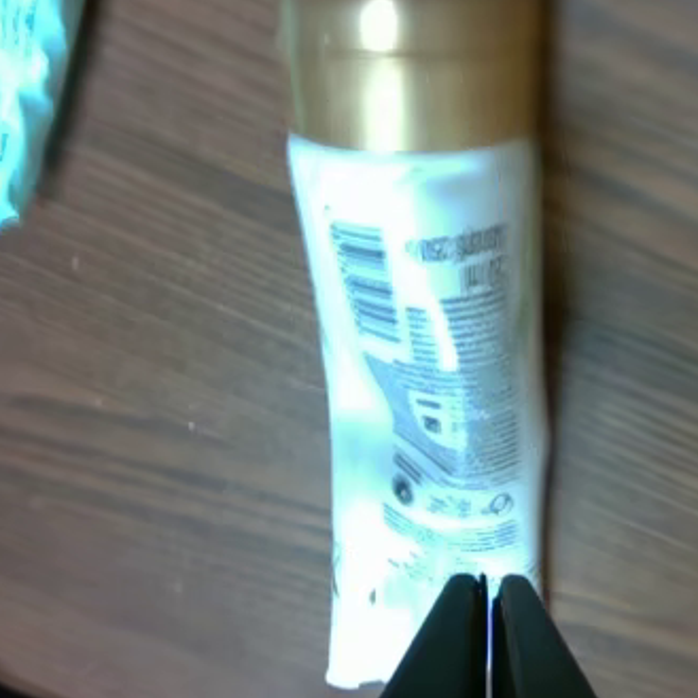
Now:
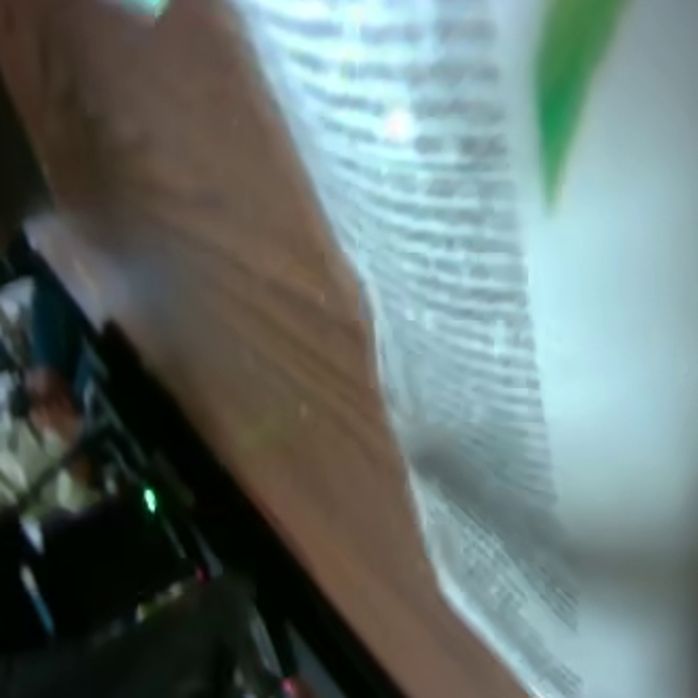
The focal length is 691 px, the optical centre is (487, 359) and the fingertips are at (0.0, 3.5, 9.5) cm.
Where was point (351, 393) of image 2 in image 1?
[131, 472]
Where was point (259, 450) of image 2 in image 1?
out of view
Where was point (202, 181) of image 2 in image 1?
out of view
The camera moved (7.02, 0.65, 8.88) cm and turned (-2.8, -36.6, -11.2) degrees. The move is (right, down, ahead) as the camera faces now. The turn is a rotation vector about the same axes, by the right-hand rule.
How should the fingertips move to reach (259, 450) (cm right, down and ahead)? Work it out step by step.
Match in image 1: out of view, so can't triangulate
Depth by eye ≈ 28.4 cm
Right of the camera = (x - centre x) * depth / focal length = (259 - 487) * 28.4 / 691 = -9.4 cm
Down from the camera = (y - centre y) * depth / focal length = (450 - 359) * 28.4 / 691 = 3.7 cm
From the fingertips = (right, down, depth) - fingertips = (-9.4, 3.7, 28.4) - (0.0, 3.5, 9.5) = (-9.4, 0.2, 18.9) cm
Is that point where the fingertips would close? no
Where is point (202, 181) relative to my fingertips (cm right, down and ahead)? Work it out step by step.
Match in image 1: out of view, so can't triangulate
Depth by eye ≈ 19.3 cm
Right of the camera = (x - centre x) * depth / focal length = (202 - 487) * 19.3 / 691 = -8.0 cm
Down from the camera = (y - centre y) * depth / focal length = (181 - 359) * 19.3 / 691 = -5.0 cm
From the fingertips = (right, down, depth) - fingertips = (-8.0, -5.0, 19.3) - (0.0, 3.5, 9.5) = (-8.0, -8.5, 9.8) cm
Is that point where the fingertips would close? no
